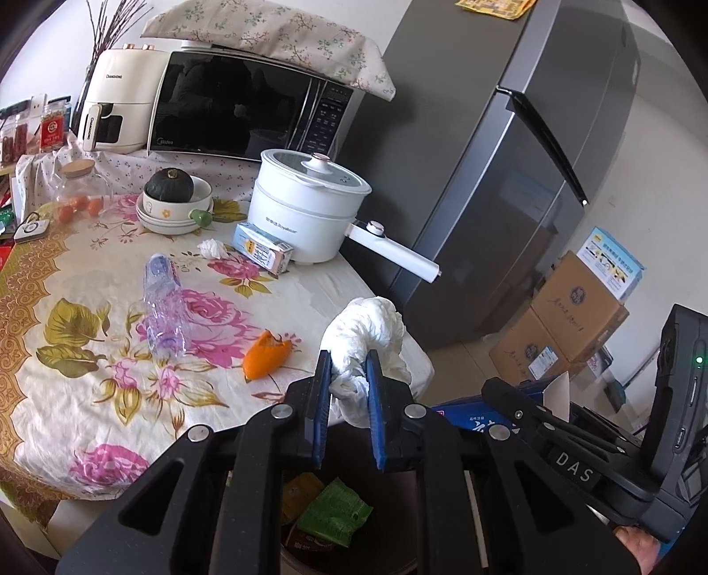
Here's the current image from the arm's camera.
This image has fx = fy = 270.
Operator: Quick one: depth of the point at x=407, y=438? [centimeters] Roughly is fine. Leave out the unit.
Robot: 7
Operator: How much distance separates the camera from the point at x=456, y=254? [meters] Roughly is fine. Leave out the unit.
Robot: 0.60
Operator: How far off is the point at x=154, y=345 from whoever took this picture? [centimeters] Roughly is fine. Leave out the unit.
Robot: 26
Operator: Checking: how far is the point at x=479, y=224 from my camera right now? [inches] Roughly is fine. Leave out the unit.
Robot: 22
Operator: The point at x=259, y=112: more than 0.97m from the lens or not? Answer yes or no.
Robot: No
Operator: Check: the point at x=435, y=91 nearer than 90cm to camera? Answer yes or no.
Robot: Yes
